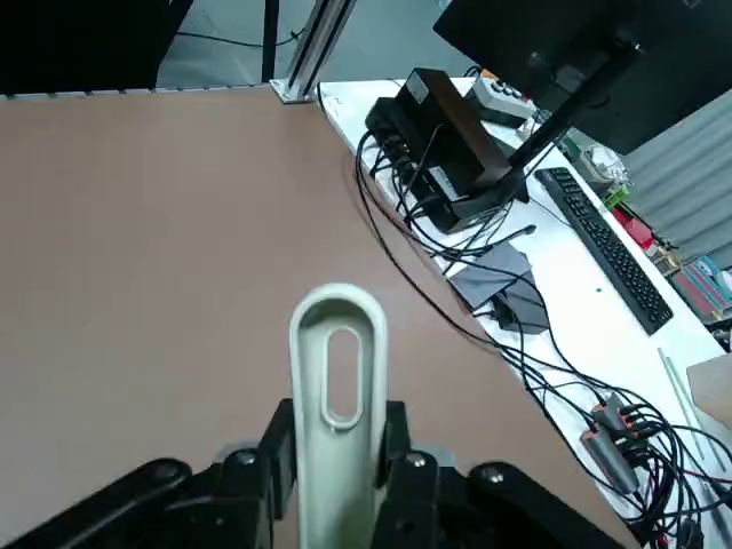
What's the distance from my viewpoint to the spot at (321, 310)? A rough figure will do.
Answer: 6 inches, roughly.
Less than 14 inches between the lens and the spot at (416, 137)? Write 1 for yes and 0 for no.
Answer: 0
How far from the camera would you say the spot at (662, 167) is? A rough figure will do.
Answer: 121 inches.
Looking at this photo, what's the depth of the spot at (172, 145)? A rough figure will do.
Answer: Around 23 inches.
Check: the spot at (295, 523) nearer than 10 inches to camera? Write 1 for yes and 0 for no.
Answer: 0
Depth estimate for the spot at (151, 482), please. A rough figure will do.
Answer: Estimated at 4 inches.
